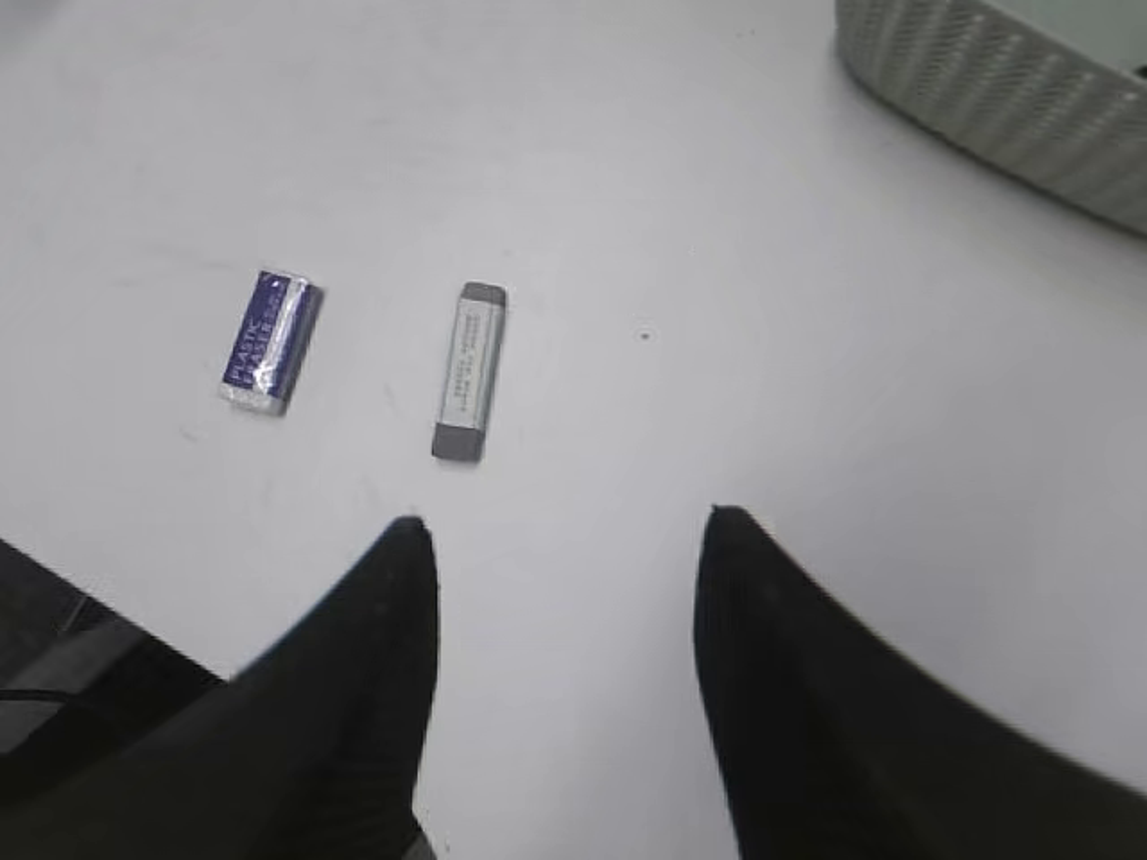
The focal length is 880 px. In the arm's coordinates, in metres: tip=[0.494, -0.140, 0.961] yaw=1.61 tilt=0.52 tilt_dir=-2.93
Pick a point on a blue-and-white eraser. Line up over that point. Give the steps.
Blue-and-white eraser: at (260, 375)
Spot straight below the gripper: (612, 513)
Error right in the picture ≈ -0.118 m
Error up in the picture ≈ 0.048 m
Picture right, in the arm's axes = (cos(yaw), sin(yaw)) = (cos(1.61), sin(1.61)) = (-0.039, 0.999)
Picture up, in the arm's axes = (-sin(yaw), cos(yaw)) = (-0.999, -0.039)
Move = error right × picture right + error up × picture up = -0.118 × (-0.039, 0.999) + 0.048 × (-0.999, -0.039) = (-0.043, -0.120) m
New position = tip + move = (0.494, -0.140) + (-0.043, -0.120) = (0.451, -0.260) m
Distance to move = √((-0.043)² + (-0.120)²) = 0.127 m
Lined up already (within 0.02 m)? 0.127 ≥ 0.02, so no
